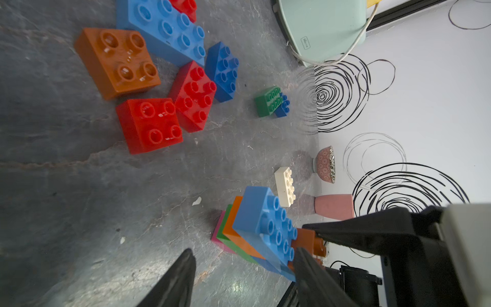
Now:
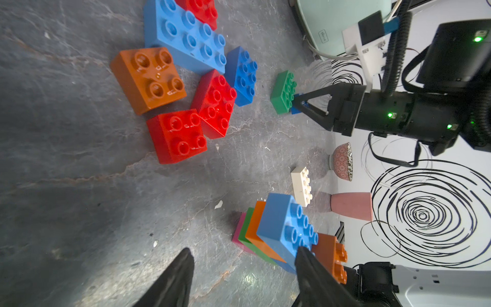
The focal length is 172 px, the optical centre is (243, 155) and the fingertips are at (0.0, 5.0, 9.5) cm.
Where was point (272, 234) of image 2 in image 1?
[247, 227]
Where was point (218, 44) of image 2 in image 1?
[197, 36]
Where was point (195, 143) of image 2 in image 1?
[169, 133]
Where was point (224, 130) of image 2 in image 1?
[202, 123]
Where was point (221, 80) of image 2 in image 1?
[200, 72]
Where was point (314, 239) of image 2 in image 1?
[293, 234]
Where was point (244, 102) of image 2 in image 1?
[224, 97]
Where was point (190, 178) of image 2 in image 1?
[165, 172]
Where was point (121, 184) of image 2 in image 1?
[83, 173]
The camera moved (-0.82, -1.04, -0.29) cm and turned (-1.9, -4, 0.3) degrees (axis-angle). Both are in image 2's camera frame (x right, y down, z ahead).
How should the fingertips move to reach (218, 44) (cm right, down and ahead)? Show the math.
In image 1: (197, 36)
Lens distortion: small
With the camera's turn undone = (197, 36) rotated by (1.9, 4, -0.3) degrees = (208, 30)
Shift in y = 30 - 44 = -14 px
Pixels from centre = 30 - 155 = -125 px
Depth = (focal length × move down - pixels from centre × move ahead) / shift = (172 × (-1.04) - (-125) × (-0.29)) / (-14) = (-178.88 - 36.25) / (-14) = -215.13 / (-14) = 15.4 cm
Right of the camera ≈ -2.2 cm
Down from the camera ≈ -9.3 cm
Offset = (right, down, depth) - fingertips = (-2.2, -9.3, 15.4) - (0.0, 5.0, 9.5) = (-2.2, -14.3, 5.9) cm
Is that point where the fingertips would close? no
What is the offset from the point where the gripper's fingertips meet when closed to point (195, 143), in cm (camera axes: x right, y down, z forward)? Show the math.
In image 1: (169, 133)
Lens distortion: small
With the camera's turn undone = (169, 133) rotated by (1.9, 4, -0.3) degrees = (182, 128)
Shift in y = 128 - 143 = -15 px
Pixels from centre = 128 - 155 = -27 px
Depth = (focal length × move down - pixels from centre × move ahead) / shift = (172 × (-1.04) - (-27) × (-0.29)) / (-15) = (-178.88 - 7.83) / (-15) = -186.71 / (-15) = 12.4 cm
Right of the camera = (x - centre x) × depth / focal length = (195 - 243) × 12.4 / 172 = -3.5 cm
Down from the camera = (y - centre y) × depth / focal length = (143 - 155) × 12.4 / 172 = -0.9 cm
Offset = (right, down, depth) - fingertips = (-3.5, -0.9, 12.4) - (0.0, 5.0, 9.5) = (-3.5, -5.9, 2.9) cm
Is that point where the fingertips would close? no
